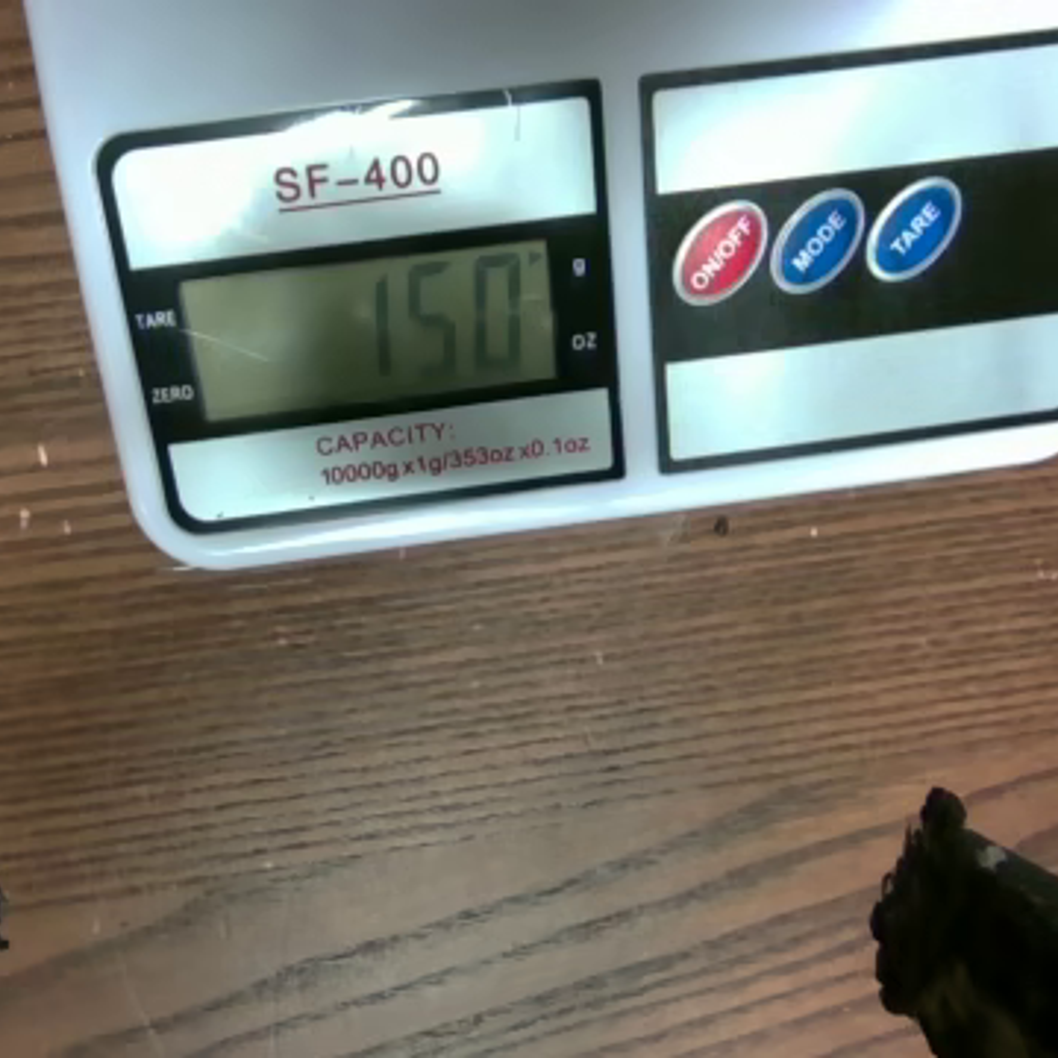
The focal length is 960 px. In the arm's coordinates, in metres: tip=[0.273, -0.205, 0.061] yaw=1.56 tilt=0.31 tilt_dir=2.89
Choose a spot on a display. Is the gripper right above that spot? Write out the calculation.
Display: pixel (392, 327)
Where the gripper would land: (424, 666)
Gap right in the image ~ -0.005 m
Gap up in the image ~ 0.056 m
Image right, in the arm's axes = (cos(yaw), sin(yaw)) = (cos(1.56), sin(1.56)) = (0.011, 1.000)
Image up, in the arm's axes = (-sin(yaw), cos(yaw)) = (-1.000, 0.011)
Move = gap right * image right + gap up * image up = -0.005 * (0.011, 1.000) + 0.056 * (-1.000, 0.011) = (-0.056, -0.004) m
Goal = tip + move = (0.273, -0.205) + (-0.056, -0.004) = (0.217, -0.209) m
Distance to move = sqrt((-0.056)**2 + (-0.004)**2) = 0.056 m
Lined up (within 0.02 m)? 0.056 >= 0.02, so no
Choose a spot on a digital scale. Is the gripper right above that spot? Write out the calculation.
Digital scale: pixel (551, 263)
Where the gripper would land: (424, 666)
Gap right in the image ~ 0.017 m
Gap up in the image ~ 0.065 m
Image right, in the arm's axes = (cos(yaw), sin(yaw)) = (cos(1.56), sin(1.56)) = (0.011, 1.000)
Image up, in the arm's axes = (-sin(yaw), cos(yaw)) = (-1.000, 0.011)
Move = gap right * image right + gap up * image up = 0.017 * (0.011, 1.000) + 0.065 * (-1.000, 0.011) = (-0.065, 0.018) m
Goal = tip + move = (0.273, -0.205) + (-0.065, 0.018) = (0.208, -0.187) m
Distance to move = sqrt((-0.065)**2 + 0.018**2) = 0.067 m
Lined up (within 0.02 m)? 0.067 >= 0.02, so no
